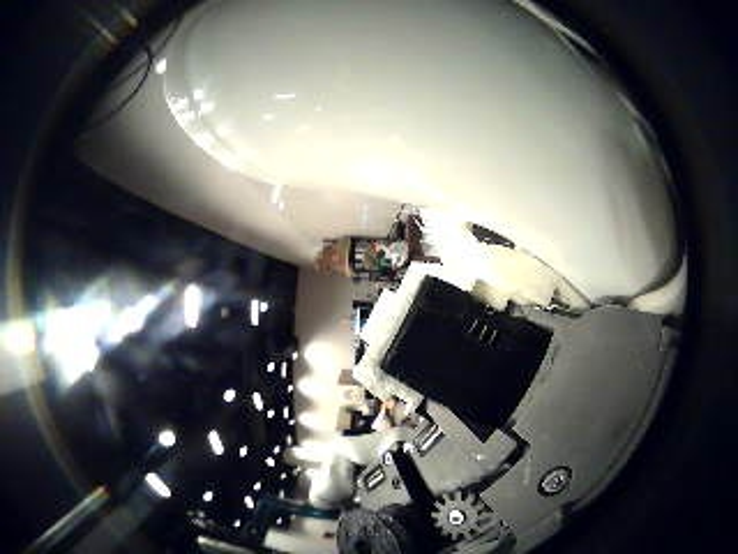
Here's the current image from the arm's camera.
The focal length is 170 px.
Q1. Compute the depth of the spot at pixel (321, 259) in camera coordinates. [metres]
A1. Close to 2.511 m.

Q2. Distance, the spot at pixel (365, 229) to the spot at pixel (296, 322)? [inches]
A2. About 215.5 in apart.

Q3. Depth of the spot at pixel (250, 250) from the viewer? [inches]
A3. I'd estimate 153.4 in.

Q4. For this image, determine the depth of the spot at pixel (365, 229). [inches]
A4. That's 81.8 in.

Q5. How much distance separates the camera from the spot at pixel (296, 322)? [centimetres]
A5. About 620.6 cm from the camera.

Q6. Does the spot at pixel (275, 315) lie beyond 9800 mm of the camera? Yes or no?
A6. no

